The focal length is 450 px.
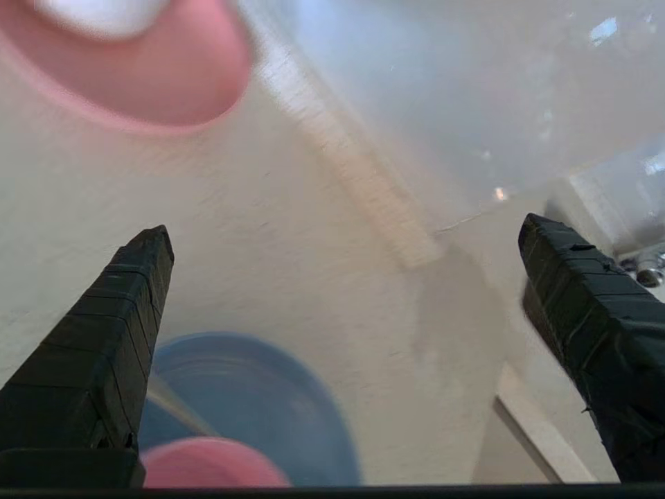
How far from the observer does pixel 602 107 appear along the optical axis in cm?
31.0

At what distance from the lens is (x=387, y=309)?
398mm

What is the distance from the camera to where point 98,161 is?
275 millimetres

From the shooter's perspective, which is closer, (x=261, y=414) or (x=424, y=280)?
(x=261, y=414)

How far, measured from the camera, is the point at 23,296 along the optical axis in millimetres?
227

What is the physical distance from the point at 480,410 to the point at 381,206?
0.215m

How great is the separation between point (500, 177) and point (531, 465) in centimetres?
45.0

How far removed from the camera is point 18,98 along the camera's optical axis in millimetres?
256

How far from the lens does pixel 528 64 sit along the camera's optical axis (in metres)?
0.317

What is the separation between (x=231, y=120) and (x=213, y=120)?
3.7 centimetres

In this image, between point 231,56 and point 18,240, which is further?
point 231,56

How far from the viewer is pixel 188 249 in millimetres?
297

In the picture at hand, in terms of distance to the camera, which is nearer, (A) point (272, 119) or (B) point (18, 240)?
(B) point (18, 240)

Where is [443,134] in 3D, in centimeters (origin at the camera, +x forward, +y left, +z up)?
(37.1, -8.9, 9.3)

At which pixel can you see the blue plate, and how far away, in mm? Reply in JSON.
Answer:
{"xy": [276, 409], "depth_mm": 283}

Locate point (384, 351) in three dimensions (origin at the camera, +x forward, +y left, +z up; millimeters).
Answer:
(377, -42, -85)

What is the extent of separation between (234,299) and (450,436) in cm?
22.9

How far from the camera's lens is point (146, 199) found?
288 mm
